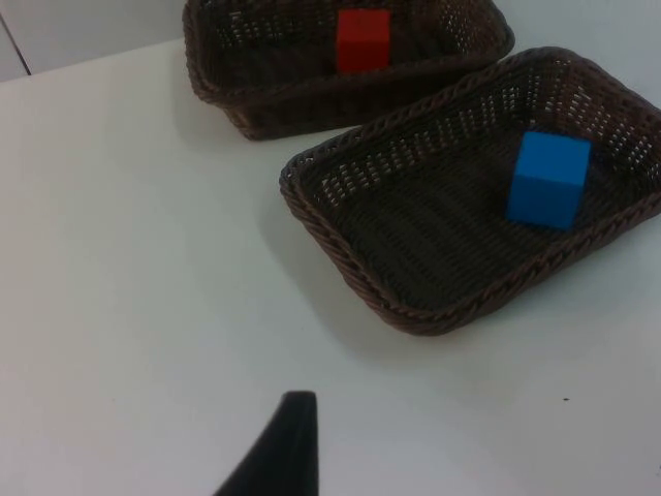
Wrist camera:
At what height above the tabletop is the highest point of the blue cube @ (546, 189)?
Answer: 6.4 centimeters
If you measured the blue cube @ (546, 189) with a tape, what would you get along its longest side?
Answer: 6.9 centimeters
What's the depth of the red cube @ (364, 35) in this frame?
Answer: 58.5 centimeters
